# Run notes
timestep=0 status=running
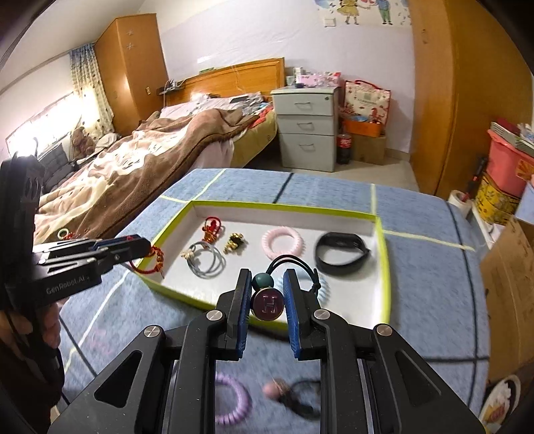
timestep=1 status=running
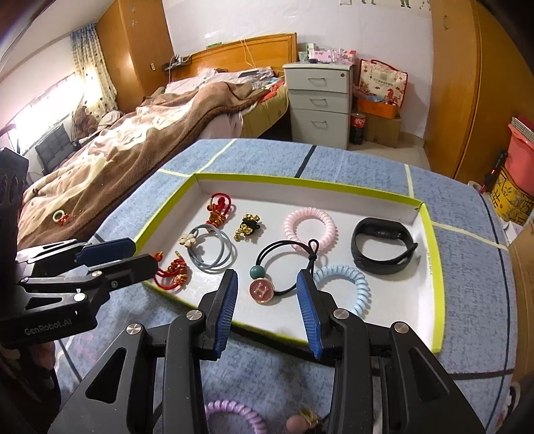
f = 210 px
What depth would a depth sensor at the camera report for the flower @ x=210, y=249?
The depth is 8.0 inches.
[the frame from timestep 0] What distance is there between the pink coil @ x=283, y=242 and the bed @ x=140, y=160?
It comes to 37.5 inches.
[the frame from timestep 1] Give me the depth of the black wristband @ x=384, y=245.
Its depth is about 6.9 inches.
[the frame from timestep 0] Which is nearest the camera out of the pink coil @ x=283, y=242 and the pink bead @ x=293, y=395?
Pretty sure it's the pink bead.
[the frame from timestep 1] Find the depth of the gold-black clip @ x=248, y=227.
Its depth is about 8.0 inches.
